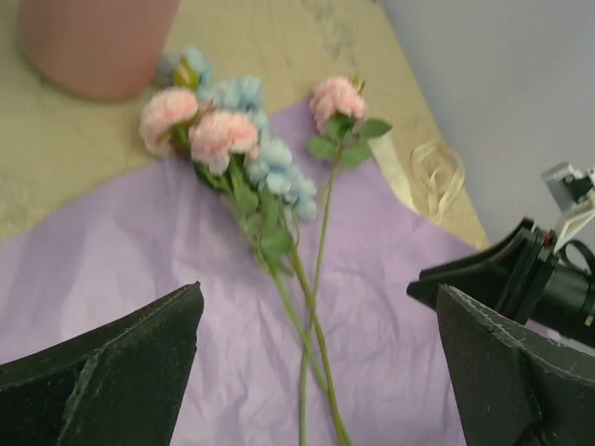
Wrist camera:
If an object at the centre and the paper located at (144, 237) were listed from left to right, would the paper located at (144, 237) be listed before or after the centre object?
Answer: Before.
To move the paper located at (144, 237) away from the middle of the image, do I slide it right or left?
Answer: Left.
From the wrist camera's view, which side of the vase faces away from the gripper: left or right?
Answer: Left.
